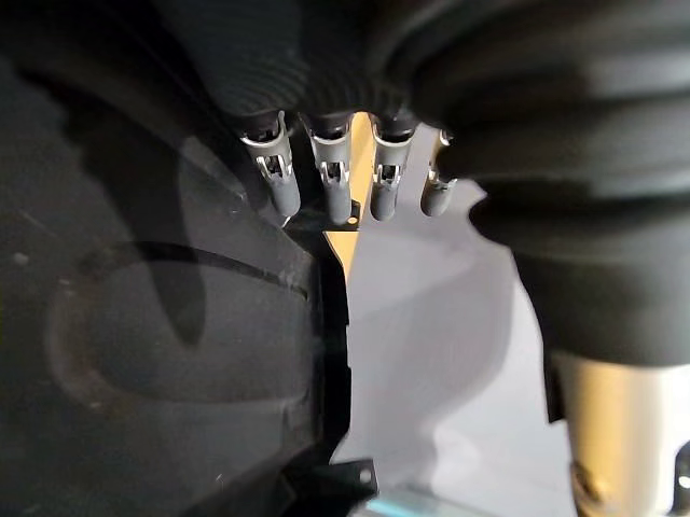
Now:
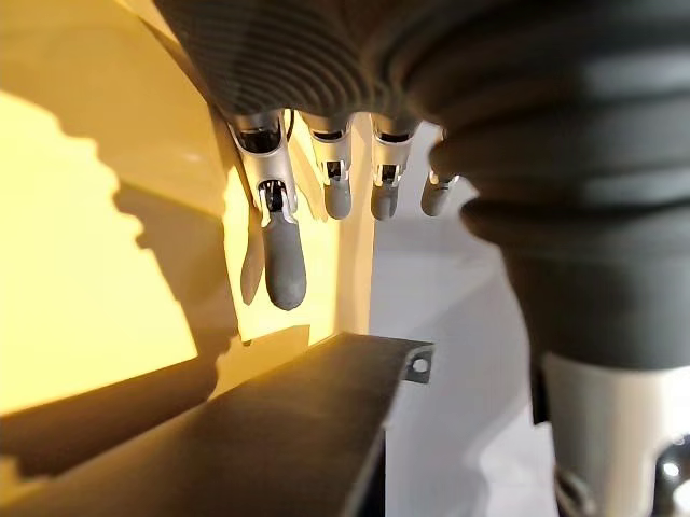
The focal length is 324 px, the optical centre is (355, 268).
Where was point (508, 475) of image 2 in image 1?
[457, 450]
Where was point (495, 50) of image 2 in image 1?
on the gripper
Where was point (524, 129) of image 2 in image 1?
on the gripper
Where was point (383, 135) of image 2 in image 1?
on the gripper
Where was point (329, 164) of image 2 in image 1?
on the gripper
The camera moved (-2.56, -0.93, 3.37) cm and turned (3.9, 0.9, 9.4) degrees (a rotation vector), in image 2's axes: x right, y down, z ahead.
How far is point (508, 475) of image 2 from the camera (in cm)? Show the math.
In image 1: (457, 450)
Lens distortion: small
Without the rotation = (457, 450) rotated by (-3.9, -0.9, -9.4) degrees = (487, 459)
Disparity in x = 487 - 508 = -21 px
Pixels from centre = 487 - 355 = 132 px
Depth = (focal length · move right - pixels from centre · move ahead) / disparity = (324 · (-2.56) - 132 · 3.37) / (-21) = (-829.44 - 444.84) / (-21) = -1274.28 / (-21) = 60.7 cm
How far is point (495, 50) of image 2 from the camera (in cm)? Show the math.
In image 1: it moves with the camera, so can't triangulate
Depth by eye ≈ 4.3 cm
